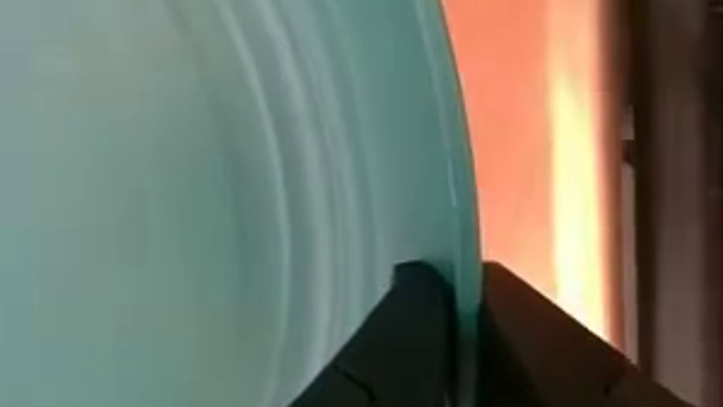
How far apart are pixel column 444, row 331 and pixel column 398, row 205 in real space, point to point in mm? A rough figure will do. roughly 41 mm
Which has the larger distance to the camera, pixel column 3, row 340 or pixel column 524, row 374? Pixel column 3, row 340, I'd say.
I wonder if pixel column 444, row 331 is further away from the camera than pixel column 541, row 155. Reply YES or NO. NO
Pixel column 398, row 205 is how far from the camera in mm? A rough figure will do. Pixel column 398, row 205 sits about 124 mm away.
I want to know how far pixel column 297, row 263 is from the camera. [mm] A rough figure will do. The camera is 145 mm from pixel column 297, row 263.
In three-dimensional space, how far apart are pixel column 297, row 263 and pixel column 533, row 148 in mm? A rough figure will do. Straight line: 49 mm.
